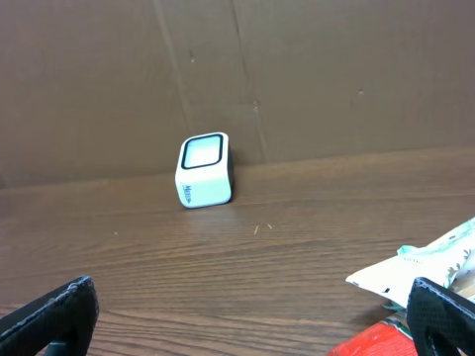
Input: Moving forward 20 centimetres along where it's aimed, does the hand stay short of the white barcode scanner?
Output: yes
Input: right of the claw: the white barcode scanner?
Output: no
